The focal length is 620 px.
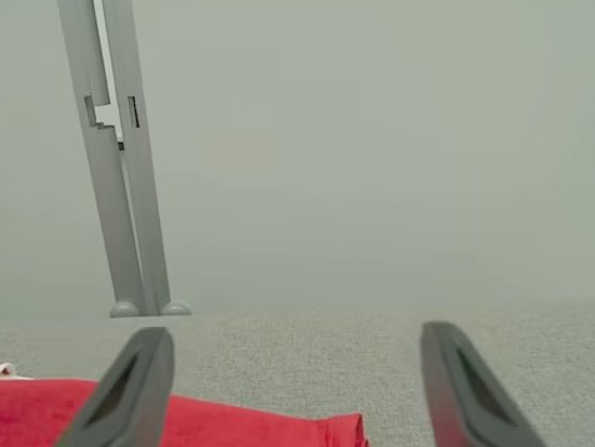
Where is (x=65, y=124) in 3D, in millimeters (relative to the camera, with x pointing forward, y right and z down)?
(741, -276, -117)

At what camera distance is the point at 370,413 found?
344 millimetres

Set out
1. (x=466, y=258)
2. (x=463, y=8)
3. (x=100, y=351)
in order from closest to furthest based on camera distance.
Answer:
(x=100, y=351), (x=463, y=8), (x=466, y=258)

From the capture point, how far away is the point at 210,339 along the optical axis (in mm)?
439

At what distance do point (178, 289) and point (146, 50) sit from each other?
297 millimetres

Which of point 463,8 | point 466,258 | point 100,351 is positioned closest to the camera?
point 100,351

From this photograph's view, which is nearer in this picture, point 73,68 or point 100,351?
point 100,351

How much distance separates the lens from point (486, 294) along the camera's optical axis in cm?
82.3

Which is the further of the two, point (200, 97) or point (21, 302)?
point (21, 302)

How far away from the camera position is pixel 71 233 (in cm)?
78.3

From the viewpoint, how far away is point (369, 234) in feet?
2.59

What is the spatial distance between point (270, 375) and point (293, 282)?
0.42m

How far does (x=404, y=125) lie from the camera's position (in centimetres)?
75.0

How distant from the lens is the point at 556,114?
0.76 meters

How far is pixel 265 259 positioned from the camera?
794mm

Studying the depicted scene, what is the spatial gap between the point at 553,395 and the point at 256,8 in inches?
20.33

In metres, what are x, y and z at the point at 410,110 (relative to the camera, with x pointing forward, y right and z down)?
(0.744, 0.132, -0.129)

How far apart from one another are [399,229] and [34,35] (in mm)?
487

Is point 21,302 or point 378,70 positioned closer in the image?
point 378,70

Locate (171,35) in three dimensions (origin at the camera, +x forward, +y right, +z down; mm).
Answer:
(707, -140, -207)

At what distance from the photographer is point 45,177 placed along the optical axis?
0.76 meters

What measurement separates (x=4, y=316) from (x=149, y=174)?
0.959 ft

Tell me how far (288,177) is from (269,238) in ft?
0.27
